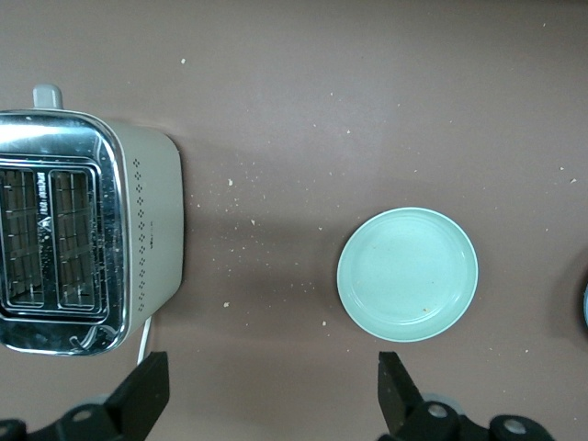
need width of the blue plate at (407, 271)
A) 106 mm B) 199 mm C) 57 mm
B
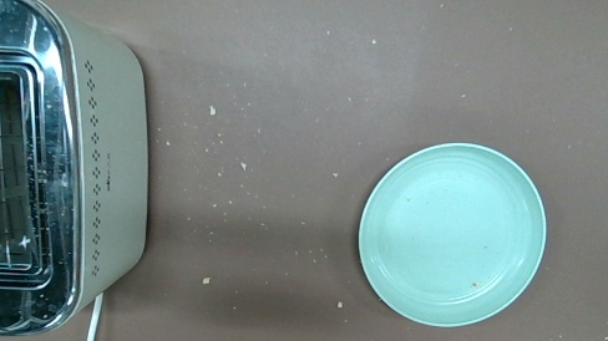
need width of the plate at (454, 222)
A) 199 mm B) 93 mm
A
